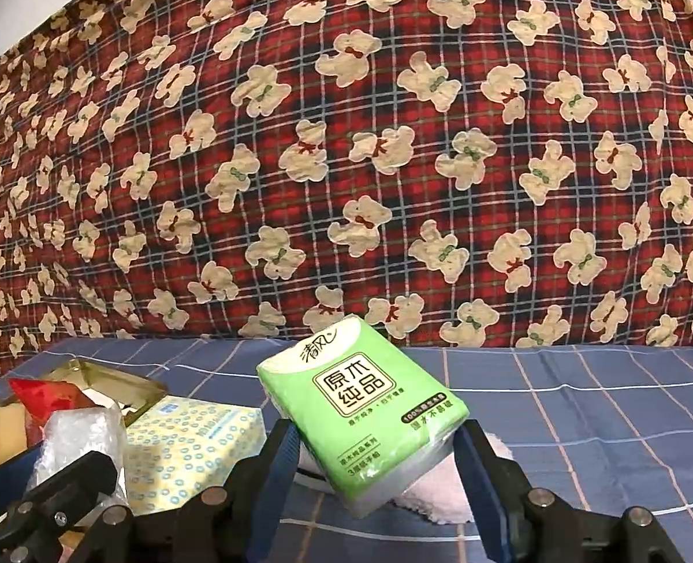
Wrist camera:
> At what distance from the camera does the green tissue pack at pixel (365, 423) appear?
10.3cm.
> Which is closest to the camera between the blue checked cloth at pixel (631, 446) and the patterned tissue box at pixel (198, 452)?
The patterned tissue box.
> whats closer to the camera point (537, 62) or point (535, 335)
Point (537, 62).
> What's the camera's distance to point (235, 547)?
5.8cm.
> I need to know which of point (407, 537) and point (192, 275) is farther from the camera.
Point (192, 275).
